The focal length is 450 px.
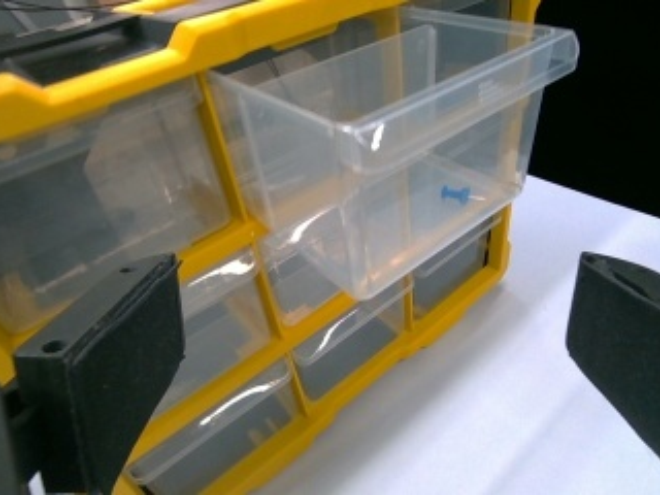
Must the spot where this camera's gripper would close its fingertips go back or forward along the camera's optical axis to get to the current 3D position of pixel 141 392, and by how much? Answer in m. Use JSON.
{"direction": "back", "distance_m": 0.034}

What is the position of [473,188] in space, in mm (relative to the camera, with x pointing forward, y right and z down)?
(208, 67, -27)

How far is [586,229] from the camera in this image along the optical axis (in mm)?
517

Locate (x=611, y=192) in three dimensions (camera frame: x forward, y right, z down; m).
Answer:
(1.269, 0.800, -0.155)

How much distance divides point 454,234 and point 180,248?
5.31 inches

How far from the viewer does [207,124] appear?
206 millimetres

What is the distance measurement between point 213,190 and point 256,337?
107mm

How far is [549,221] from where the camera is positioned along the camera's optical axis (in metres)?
0.536

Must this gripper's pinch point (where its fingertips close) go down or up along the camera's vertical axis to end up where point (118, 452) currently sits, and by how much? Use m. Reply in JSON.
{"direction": "down", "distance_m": 0.027}

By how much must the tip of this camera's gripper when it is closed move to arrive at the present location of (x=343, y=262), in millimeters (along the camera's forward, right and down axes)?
(68, -4, 0)

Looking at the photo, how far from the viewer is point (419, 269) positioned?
358 mm

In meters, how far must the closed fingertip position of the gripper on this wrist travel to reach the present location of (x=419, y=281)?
0.287

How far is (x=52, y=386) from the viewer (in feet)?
0.196

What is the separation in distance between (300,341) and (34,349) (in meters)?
0.251

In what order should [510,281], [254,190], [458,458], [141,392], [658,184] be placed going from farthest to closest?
1. [658,184]
2. [510,281]
3. [458,458]
4. [254,190]
5. [141,392]

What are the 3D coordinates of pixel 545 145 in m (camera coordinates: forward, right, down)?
(1.347, 0.650, -0.308)

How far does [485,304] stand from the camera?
452mm

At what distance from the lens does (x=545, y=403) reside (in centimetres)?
36.2

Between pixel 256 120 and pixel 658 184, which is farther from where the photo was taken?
pixel 658 184

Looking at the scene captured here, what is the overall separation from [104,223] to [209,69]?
8.2cm

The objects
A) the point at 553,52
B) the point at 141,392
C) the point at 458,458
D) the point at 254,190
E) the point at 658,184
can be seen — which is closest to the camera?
the point at 141,392

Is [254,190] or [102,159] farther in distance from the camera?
[254,190]

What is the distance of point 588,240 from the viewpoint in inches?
19.84

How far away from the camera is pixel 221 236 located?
233 mm

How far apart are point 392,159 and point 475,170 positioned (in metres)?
0.080
